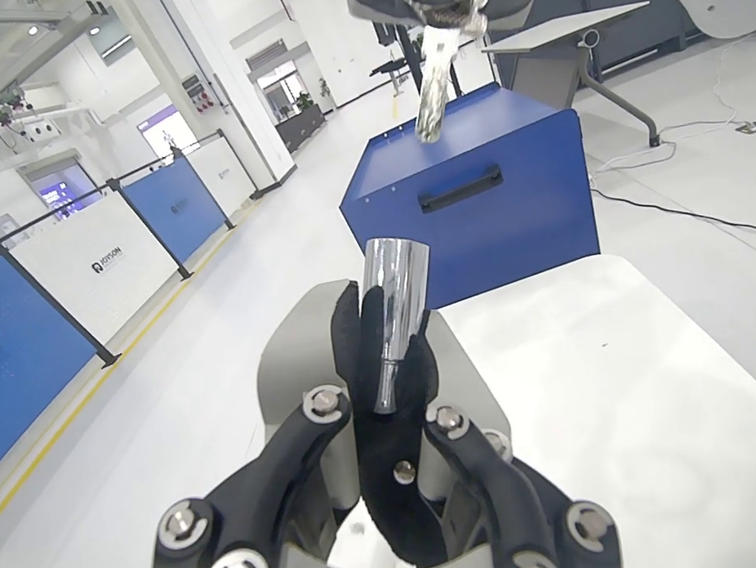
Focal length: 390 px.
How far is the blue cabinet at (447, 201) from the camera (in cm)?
64.6
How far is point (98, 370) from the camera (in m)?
3.121
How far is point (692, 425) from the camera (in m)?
0.359
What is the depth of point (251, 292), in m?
3.023
